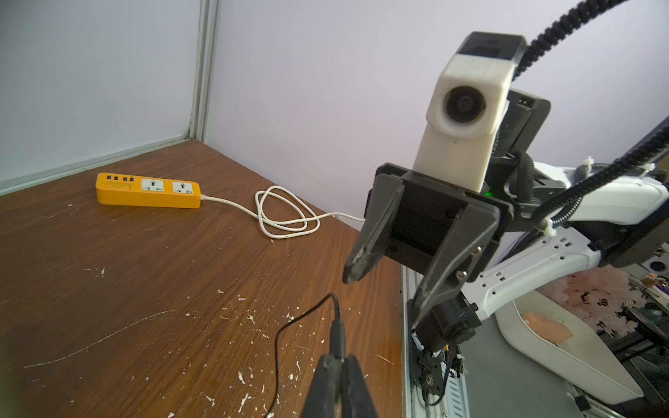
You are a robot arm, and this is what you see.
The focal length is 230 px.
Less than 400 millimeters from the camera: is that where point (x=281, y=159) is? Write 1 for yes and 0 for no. 0
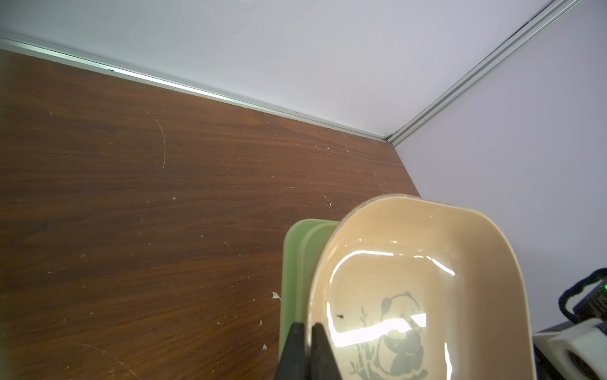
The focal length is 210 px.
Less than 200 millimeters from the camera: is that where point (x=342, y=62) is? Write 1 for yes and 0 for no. 0
